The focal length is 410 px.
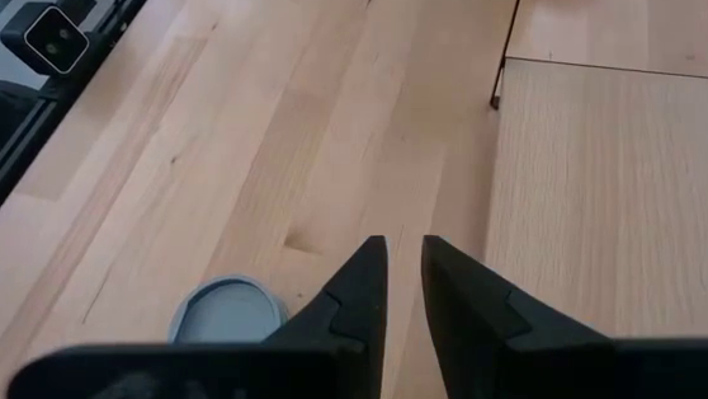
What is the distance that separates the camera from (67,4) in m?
0.360

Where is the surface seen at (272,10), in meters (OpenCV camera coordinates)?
(-0.076, -0.177, 0.384)

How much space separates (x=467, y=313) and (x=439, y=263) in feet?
0.055

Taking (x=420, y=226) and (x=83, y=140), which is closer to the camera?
(x=420, y=226)

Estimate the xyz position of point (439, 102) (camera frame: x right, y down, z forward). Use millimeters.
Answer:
(66, -75, 314)

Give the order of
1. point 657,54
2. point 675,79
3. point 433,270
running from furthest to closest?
point 657,54, point 675,79, point 433,270

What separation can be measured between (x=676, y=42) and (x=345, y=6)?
10.85 inches

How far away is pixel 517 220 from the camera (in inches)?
8.27

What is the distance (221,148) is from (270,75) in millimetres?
77

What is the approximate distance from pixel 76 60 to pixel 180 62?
0.292 ft

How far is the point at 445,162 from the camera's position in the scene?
29.0 cm

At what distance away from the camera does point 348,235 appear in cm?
27.7

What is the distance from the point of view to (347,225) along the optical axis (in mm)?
280

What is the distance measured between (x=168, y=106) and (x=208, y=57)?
0.058m

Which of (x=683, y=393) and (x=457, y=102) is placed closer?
(x=683, y=393)

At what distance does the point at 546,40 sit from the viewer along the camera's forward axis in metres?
0.328

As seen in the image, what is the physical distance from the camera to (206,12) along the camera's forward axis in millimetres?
395

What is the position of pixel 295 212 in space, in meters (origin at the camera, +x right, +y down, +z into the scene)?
(-0.041, 0.009, 0.289)

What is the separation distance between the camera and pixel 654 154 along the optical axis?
0.221 m

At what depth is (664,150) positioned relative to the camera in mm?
222

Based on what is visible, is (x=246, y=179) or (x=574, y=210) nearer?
(x=574, y=210)

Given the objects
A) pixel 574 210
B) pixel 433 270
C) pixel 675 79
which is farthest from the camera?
pixel 675 79

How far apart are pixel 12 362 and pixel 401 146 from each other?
29.1cm
